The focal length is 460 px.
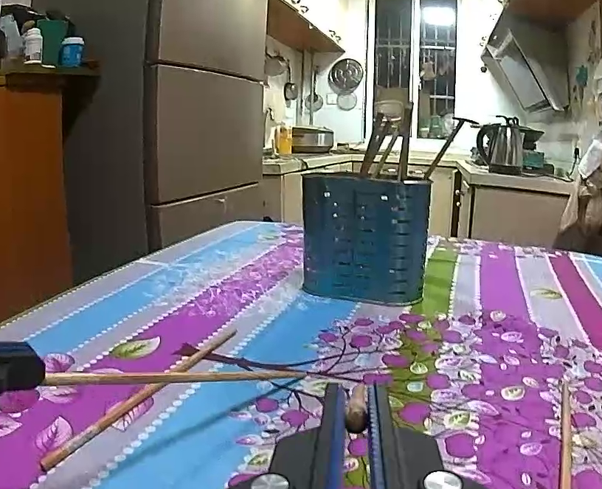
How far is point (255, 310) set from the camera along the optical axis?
0.49 metres

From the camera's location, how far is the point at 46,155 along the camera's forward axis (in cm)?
99.6

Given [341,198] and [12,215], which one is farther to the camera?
[12,215]

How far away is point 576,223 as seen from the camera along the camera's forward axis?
1.51 m

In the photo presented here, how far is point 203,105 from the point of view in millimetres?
1202

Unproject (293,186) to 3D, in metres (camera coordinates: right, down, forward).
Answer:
(-0.035, -0.275, 2.130)

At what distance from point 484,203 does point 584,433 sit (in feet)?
5.26

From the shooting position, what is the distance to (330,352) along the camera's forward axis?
0.40 m

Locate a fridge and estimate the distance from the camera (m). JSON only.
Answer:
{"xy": [178, 96], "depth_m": 1.090}

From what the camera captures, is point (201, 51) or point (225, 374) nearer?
point (225, 374)

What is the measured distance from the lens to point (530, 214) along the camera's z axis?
167.8 centimetres

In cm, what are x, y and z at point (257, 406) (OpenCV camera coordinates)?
(-3.4, 11.8, 32.0)

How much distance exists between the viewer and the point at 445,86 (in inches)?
139.94

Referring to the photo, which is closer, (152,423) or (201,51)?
(152,423)

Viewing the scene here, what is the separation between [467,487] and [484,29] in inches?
139.01

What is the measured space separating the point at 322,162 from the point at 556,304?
2.22 metres

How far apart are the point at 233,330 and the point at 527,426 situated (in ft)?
0.94

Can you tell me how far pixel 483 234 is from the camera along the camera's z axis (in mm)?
1772
